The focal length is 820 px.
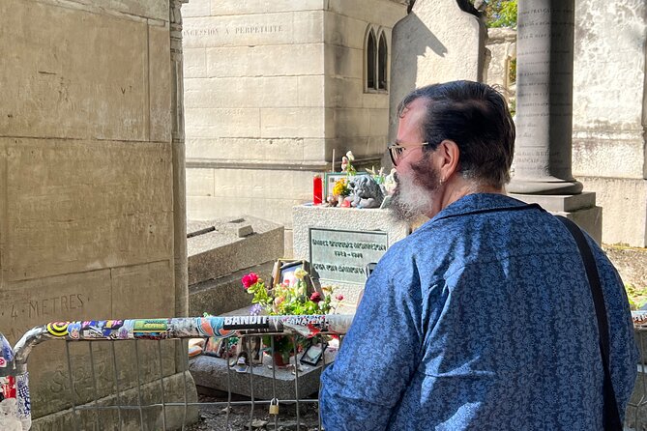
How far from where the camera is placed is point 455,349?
61.3 inches

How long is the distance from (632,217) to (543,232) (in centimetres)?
887

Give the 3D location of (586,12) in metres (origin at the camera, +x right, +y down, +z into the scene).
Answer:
(3.28, -2.54, 10.22)

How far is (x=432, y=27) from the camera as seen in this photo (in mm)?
11164

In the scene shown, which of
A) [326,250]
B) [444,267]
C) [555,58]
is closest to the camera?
[444,267]

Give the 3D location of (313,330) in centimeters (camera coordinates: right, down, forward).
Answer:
(-3, 41, 290)

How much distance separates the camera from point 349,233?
9.01 metres

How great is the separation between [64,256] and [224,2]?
899cm

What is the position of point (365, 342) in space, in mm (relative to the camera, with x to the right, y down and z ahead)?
(82, 250, 1610)

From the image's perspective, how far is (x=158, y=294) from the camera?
4.92 m

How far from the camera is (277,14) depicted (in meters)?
12.2

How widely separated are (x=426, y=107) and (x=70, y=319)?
3113 mm

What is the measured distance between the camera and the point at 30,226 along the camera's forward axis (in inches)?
160

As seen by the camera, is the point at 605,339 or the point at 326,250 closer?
the point at 605,339

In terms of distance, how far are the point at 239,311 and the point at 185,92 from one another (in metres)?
5.76

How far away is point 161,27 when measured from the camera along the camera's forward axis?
4.79 meters

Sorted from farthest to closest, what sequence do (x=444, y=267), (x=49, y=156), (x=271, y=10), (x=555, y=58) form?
1. (x=271, y=10)
2. (x=555, y=58)
3. (x=49, y=156)
4. (x=444, y=267)

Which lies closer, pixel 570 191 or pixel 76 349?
pixel 76 349

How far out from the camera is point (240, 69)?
1252cm

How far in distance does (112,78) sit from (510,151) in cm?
316

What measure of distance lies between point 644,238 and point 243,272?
4868 millimetres

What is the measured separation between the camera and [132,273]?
4.70 m

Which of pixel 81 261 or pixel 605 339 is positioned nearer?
pixel 605 339
